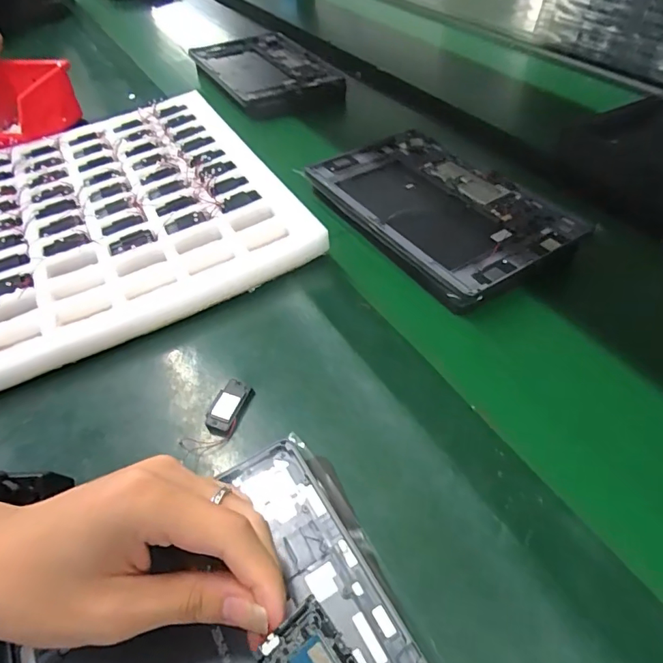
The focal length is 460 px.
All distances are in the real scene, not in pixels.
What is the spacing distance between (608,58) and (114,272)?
0.859 metres

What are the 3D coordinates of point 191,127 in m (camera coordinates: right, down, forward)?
(-0.162, -0.236, 0.536)

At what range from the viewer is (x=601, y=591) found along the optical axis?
237 millimetres

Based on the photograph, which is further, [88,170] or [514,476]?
[88,170]

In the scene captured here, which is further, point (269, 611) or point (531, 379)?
point (531, 379)

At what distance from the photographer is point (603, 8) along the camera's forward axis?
729mm

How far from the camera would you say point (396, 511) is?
0.891 feet

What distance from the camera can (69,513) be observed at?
0.607 feet

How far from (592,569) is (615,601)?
0.63 inches

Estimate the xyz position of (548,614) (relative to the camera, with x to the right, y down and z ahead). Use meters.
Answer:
(0.109, 0.143, 0.234)

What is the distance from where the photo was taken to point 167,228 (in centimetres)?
42.0

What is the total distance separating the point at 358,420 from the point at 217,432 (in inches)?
3.71

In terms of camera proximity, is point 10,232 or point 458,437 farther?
point 10,232

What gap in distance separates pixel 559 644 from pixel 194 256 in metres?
0.355

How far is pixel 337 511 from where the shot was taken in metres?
0.248

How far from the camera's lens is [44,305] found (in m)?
0.370

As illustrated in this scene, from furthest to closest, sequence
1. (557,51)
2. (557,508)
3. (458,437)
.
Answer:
(557,51) → (458,437) → (557,508)

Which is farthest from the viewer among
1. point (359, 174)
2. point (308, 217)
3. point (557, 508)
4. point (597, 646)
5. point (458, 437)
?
point (359, 174)

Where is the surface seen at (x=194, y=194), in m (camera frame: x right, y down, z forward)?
(-0.134, -0.133, 0.451)

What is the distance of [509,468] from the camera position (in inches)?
11.06

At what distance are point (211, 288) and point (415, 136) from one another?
29.4cm

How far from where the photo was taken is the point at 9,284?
381mm

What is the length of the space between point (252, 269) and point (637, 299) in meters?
0.408
